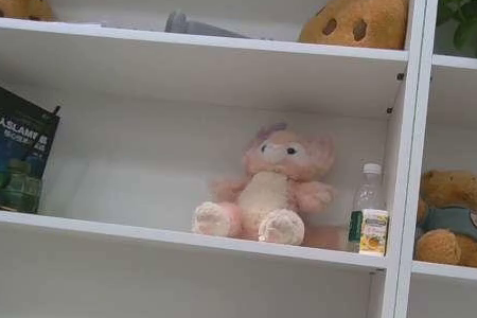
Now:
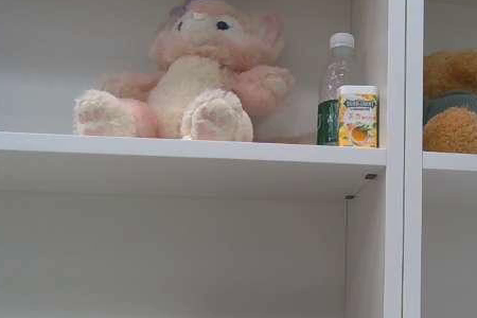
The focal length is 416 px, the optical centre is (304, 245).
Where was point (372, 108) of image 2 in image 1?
[384, 225]
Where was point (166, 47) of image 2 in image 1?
[252, 162]
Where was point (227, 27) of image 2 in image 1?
[294, 151]
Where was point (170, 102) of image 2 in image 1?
[252, 205]
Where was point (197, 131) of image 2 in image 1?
[268, 234]
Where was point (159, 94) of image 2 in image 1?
[245, 197]
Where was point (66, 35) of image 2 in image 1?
[185, 142]
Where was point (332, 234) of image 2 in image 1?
[357, 297]
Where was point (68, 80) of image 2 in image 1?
[183, 172]
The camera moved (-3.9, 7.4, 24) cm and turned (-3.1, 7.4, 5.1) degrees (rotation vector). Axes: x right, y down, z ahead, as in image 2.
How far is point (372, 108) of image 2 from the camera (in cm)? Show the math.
Same point in image 1: (384, 225)
Lens distortion: small
With the camera's turn undone = (384, 225) rotated by (3.1, -7.4, -5.1) degrees = (327, 198)
Disparity in y = 198 - 108 = 90 px
Pixels from centre = 198 - 245 = -47 px
Depth = (focal length · move down - pixels from centre · move ahead) / disparity = (416 · 7.4 - (-47) · 24) / 90 = (3078.4 - (-1128)) / 90 = 4206.4 / 90 = 46.7 cm
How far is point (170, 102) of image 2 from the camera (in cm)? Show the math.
Same point in image 1: (252, 205)
Lens distortion: small
With the camera's turn undone = (252, 205) rotated by (3.1, -7.4, -5.1) degrees = (191, 188)
Disparity in y = 188 - 102 = 86 px
Pixels from centre = 188 - 245 = -57 px
Depth = (focal length · move down - pixels from centre · move ahead) / disparity = (416 · 7.4 - (-57) · 24) / 86 = (3078.4 - (-1368)) / 86 = 4446.4 / 86 = 51.7 cm
